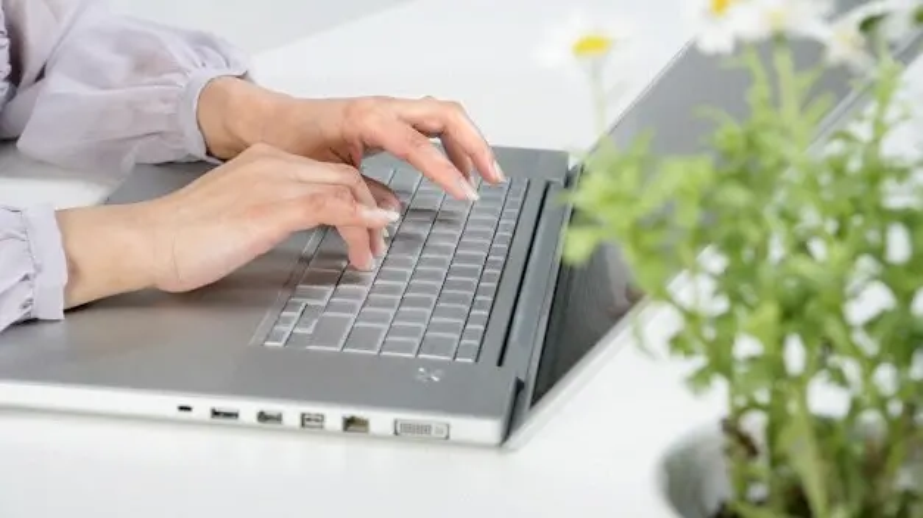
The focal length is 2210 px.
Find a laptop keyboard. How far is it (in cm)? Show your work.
Pixel: (408, 277)
Edge pixels: (267, 345), (523, 197)
Apparent size = √((523 − 267)² + (345 − 197)²) = 296 px
Actual size ≈ 17.5 cm
Distance from the camera = focal length × actual size / apparent size = 2210 × 17.5 / 296 = 130.7 cm
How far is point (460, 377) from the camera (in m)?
1.183
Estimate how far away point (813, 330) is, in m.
0.867
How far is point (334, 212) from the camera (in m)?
1.305
